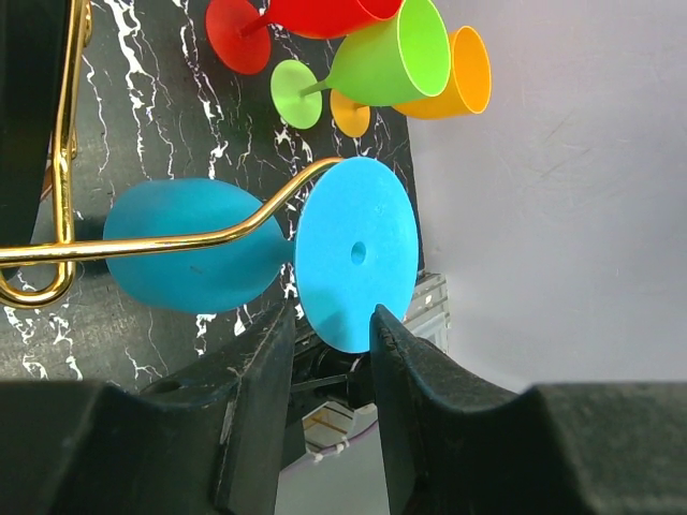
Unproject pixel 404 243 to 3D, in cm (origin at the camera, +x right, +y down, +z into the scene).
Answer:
(2.9, -0.7, 18.1)

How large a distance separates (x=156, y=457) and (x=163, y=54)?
0.392 metres

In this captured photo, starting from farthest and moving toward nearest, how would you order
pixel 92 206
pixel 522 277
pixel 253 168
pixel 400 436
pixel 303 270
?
pixel 522 277 → pixel 253 168 → pixel 92 206 → pixel 303 270 → pixel 400 436

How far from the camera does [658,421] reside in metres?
0.032

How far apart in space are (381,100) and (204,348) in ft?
0.922

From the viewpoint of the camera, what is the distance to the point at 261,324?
0.392 feet

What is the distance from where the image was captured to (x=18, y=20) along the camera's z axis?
2.91 inches

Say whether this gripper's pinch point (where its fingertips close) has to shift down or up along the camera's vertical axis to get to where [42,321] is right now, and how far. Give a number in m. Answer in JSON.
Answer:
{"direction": "down", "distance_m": 0.025}

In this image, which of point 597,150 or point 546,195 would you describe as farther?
point 546,195

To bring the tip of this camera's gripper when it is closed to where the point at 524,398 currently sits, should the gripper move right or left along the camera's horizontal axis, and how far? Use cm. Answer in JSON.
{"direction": "right", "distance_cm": 1.7}

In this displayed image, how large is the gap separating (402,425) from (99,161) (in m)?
0.332

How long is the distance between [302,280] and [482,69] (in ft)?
1.335

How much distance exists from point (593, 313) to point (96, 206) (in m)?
0.583

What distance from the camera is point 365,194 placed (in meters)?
0.161

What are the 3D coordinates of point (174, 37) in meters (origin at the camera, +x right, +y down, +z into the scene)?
(-0.141, -0.195, 0.364)

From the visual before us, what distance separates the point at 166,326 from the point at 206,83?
22.5 centimetres

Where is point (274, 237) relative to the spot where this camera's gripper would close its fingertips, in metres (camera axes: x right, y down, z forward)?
(-0.028, -0.030, 0.053)

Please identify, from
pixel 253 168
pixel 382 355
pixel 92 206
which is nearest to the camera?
pixel 382 355

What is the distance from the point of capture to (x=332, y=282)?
153 millimetres

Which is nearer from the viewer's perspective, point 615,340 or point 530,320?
point 615,340

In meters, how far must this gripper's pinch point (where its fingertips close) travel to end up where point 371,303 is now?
0.026

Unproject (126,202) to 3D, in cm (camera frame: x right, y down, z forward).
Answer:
(-11.9, -3.3, 23.7)

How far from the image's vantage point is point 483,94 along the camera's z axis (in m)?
0.446

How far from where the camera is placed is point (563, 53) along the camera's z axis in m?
0.495

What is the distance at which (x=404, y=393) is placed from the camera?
7.8 cm

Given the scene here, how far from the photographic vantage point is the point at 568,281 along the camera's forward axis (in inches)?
22.05

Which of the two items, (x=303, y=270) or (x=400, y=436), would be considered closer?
(x=400, y=436)
